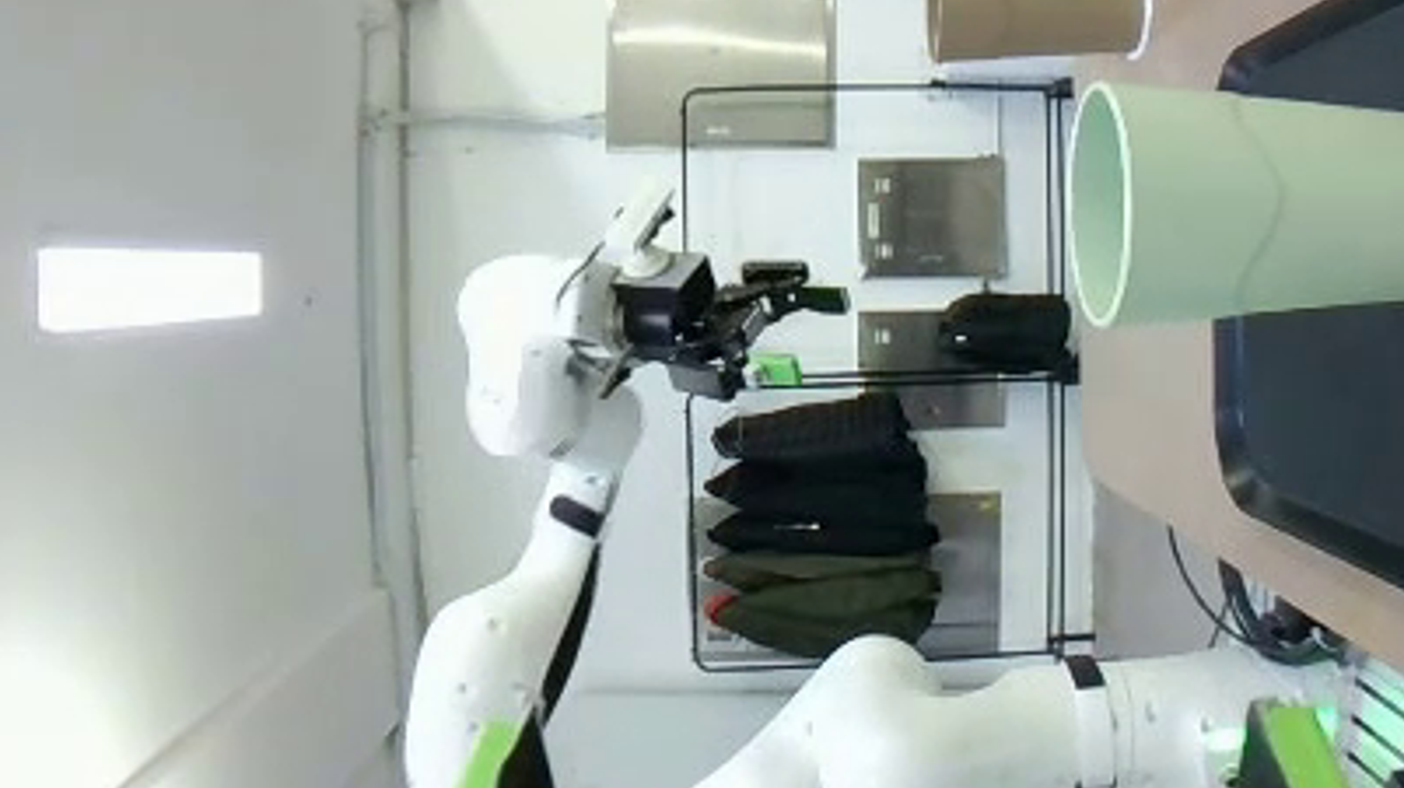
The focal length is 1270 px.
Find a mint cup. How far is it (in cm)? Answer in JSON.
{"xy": [1220, 204], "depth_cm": 39.7}
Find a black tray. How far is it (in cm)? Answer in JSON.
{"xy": [1374, 429], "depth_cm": 55.2}
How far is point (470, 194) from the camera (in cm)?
450.0
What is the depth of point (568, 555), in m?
1.05
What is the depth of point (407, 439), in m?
4.58
